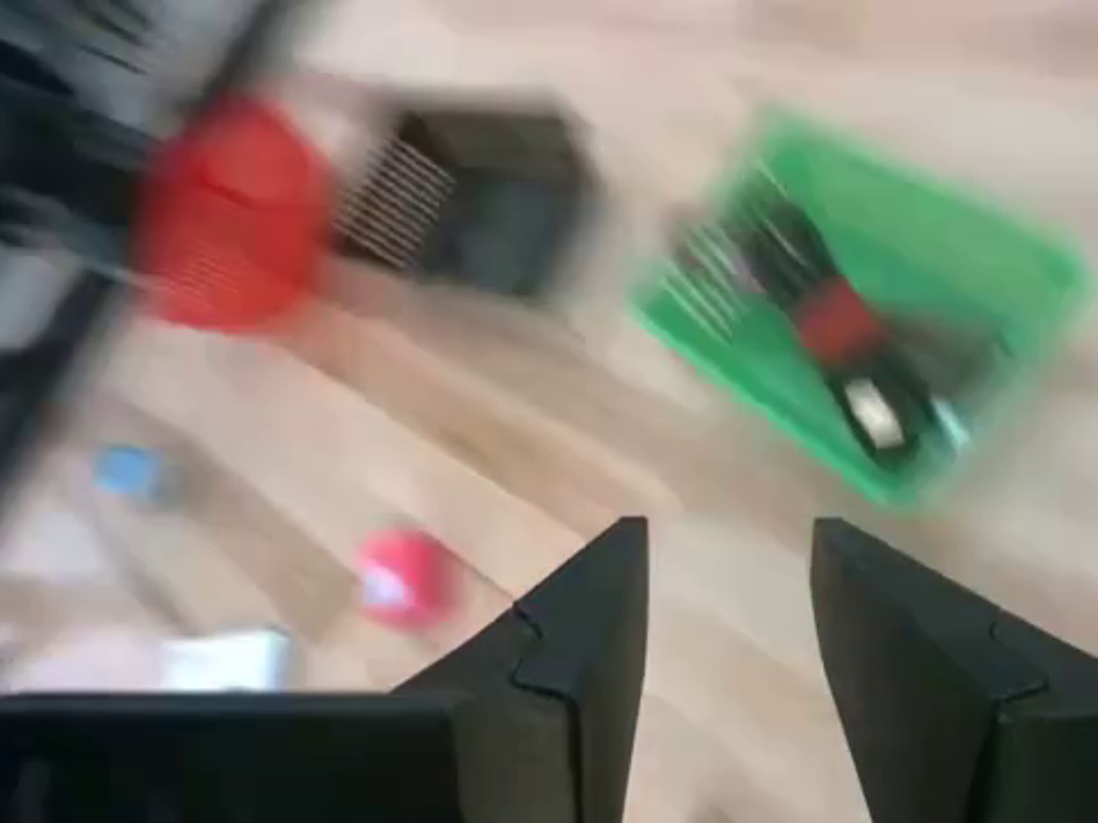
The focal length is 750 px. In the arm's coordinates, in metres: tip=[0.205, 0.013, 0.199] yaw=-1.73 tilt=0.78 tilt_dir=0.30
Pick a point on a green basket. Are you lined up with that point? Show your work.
Green basket: pixel (936, 254)
Where the gripper would land if it went straight down: (905, 620)
Gap right in the image ≈ 0.029 m
Gap up in the image ≈ 0.153 m
Image right, in the arm's axes = (cos(yaw), sin(yaw)) = (cos(-1.73), sin(-1.73)) = (-0.159, -0.987)
Image up, in the arm's axes = (-sin(yaw), cos(yaw)) = (0.987, -0.159)
Move = gap right * image right + gap up * image up = 0.029 * (-0.159, -0.987) + 0.153 * (0.987, -0.159) = (0.146, -0.053) m
New position = tip + move = (0.205, 0.013) + (0.146, -0.053) = (0.351, -0.040) m
Distance to move = sqrt(0.146^2 + (-0.053)^2) = 0.155 m
Lined up (within 0.02 m)? 0.155 >= 0.02, so no
